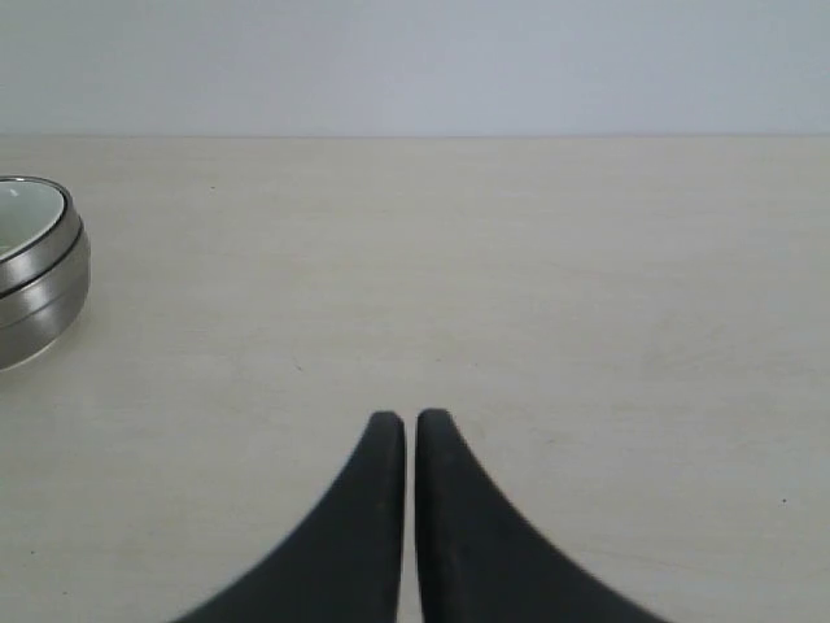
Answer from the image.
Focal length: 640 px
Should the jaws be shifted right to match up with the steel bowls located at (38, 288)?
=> no
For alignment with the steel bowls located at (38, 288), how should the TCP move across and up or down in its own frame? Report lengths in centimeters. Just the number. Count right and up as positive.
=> -20.8, -5.7
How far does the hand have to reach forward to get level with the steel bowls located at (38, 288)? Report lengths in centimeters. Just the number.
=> 24.1
